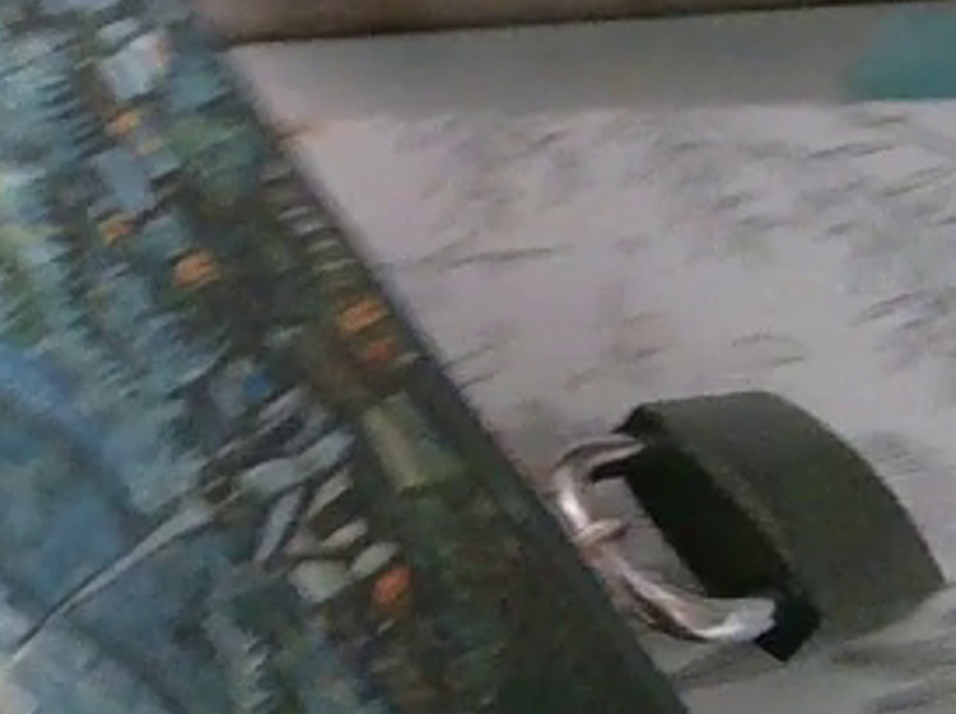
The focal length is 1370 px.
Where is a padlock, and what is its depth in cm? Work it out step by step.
Position in the image: (796, 544)
Opposite edges: (667, 403), (809, 640)
Size in pixels = √((809 - 667)² + (640 - 403)²) = 276 px
True size ≈ 3.2 cm
Depth = focal length · true size / size in pixels = 1370 · 3.2 / 276 = 15.9 cm
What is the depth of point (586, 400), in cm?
18.8
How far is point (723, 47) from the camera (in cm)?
21.0
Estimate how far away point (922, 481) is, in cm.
16.9
